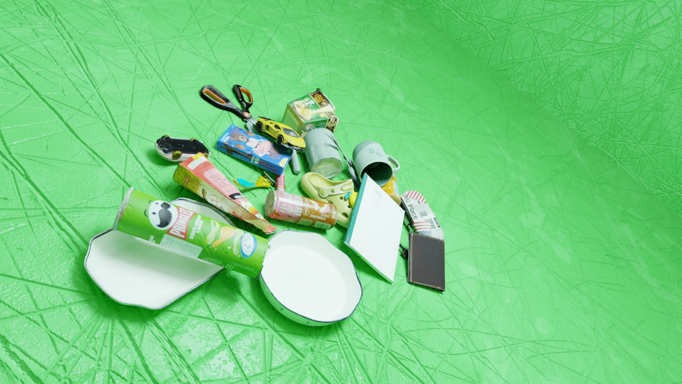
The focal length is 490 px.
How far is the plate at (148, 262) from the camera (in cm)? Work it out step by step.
Edges: (95, 283), (232, 222)
Actual size across the view ~ 24.5 cm
Size in pixels = sqrt((232 - 95)**2 + (283 - 222)**2) = 150 px
Depth = focal length * actual size / size in pixels = 490 * 24.5 / 150 = 80.0 cm
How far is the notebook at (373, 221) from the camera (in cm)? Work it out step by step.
Edges: (365, 174), (393, 281)
Actual size across the view ~ 24.3 cm
Size in pixels = sqrt((393 - 365)**2 + (281 - 174)**2) = 111 px
Depth = focal length * actual size / size in pixels = 490 * 24.3 / 111 = 107.3 cm
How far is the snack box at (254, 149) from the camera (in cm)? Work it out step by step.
Edges: (221, 136), (288, 163)
Actual size across the view ~ 16.4 cm
Size in pixels = sqrt((288 - 221)**2 + (163 - 136)**2) = 72 px
Depth = focal length * actual size / size in pixels = 490 * 16.4 / 72 = 111.6 cm
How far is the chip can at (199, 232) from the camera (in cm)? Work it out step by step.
Edges: (120, 206), (264, 259)
Actual size across the view ~ 24.5 cm
Size in pixels = sqrt((264 - 120)**2 + (259 - 206)**2) = 153 px
Depth = focal length * actual size / size in pixels = 490 * 24.5 / 153 = 78.5 cm
